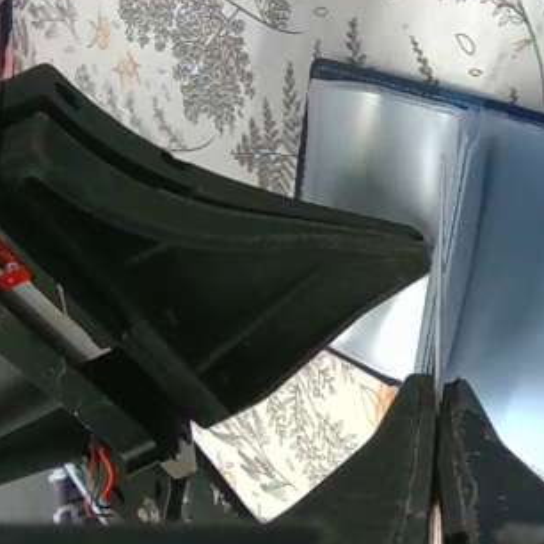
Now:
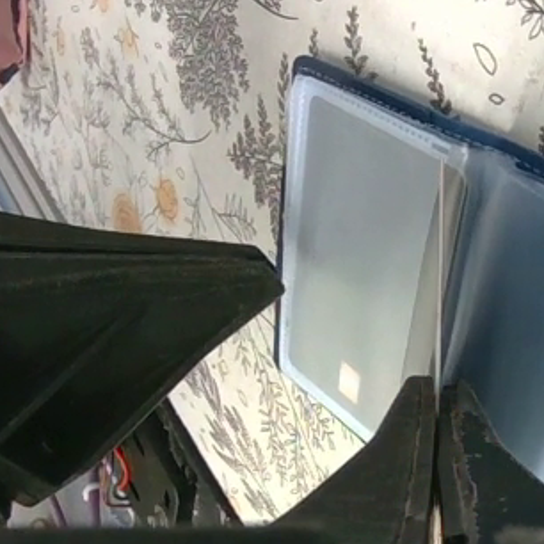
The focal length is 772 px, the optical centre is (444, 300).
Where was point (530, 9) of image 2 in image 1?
[499, 4]
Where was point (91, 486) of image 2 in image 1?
[63, 507]
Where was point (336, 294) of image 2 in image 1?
hidden
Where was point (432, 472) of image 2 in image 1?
on the gripper
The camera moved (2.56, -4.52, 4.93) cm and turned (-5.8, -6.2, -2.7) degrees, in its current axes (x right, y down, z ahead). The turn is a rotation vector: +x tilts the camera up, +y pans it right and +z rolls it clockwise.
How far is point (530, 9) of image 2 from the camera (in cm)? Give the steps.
Same point in image 1: (499, 4)
Lens distortion: small
With the camera's turn undone = (499, 4) rotated by (5.8, 6.2, 2.7) degrees = (605, -90)
Shift in y = -90 − 9 = -99 px
Pixels from centre = -90 − 300 = -390 px
Depth = (focal length × move down − pixels from centre × move ahead) ÷ shift = (772 × (-4.52) − (-390) × 4.93) ÷ (-99) = (-3489.44 − (-1922.7)) ÷ (-99) = -1566.74 ÷ (-99) = 15.8 cm
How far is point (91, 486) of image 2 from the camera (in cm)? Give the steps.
Same point in image 1: (63, 507)
Lens distortion: small
With the camera's turn undone = (63, 507) rotated by (5.8, 6.2, 2.7) degrees = (162, 403)
Shift in y = 403 − 486 = -83 px
Pixels from centre = 403 − 300 = 103 px
Depth = (focal length × move down − pixels from centre × move ahead) ÷ shift = (772 × (-4.52) − 103 × 4.93) ÷ (-83) = (-3489.44 − 507.79) ÷ (-83) = -3997.23 ÷ (-83) = 48.2 cm
